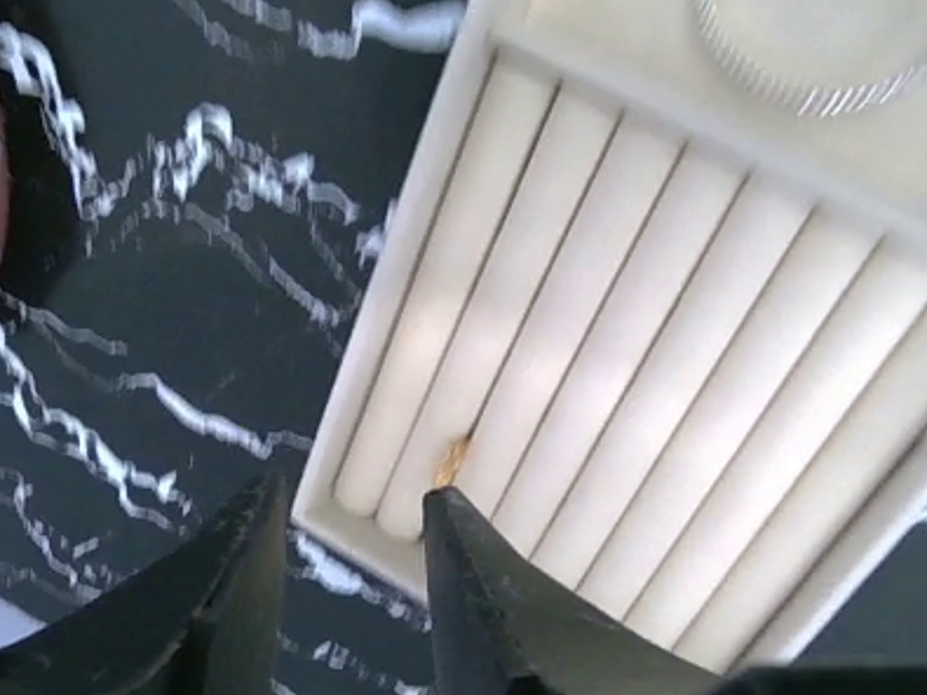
**Should someone behind the camera, looking the same way, grab the tray at pixel [714, 409] with their left or right hand if they want to reach across their body?**
Left.

**Is the right half of the image free of the part of the tray at pixel [714, 409]?**
No.

